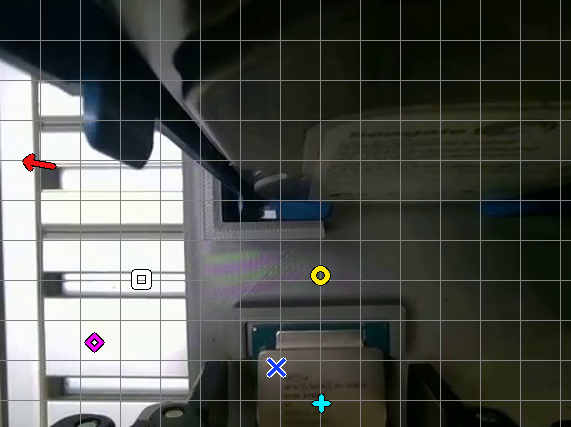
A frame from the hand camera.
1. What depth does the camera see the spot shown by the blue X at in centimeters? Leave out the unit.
15.2
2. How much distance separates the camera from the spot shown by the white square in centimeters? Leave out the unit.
17.4
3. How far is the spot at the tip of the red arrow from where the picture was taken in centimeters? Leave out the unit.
17.6
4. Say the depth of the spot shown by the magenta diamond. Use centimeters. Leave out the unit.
17.5
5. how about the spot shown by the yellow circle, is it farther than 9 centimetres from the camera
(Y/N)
Y.
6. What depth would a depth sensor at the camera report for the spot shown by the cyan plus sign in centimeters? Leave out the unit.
15.1
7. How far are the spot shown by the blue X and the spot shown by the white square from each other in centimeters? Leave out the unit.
6.1
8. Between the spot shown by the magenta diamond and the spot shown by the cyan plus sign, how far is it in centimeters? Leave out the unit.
8.9
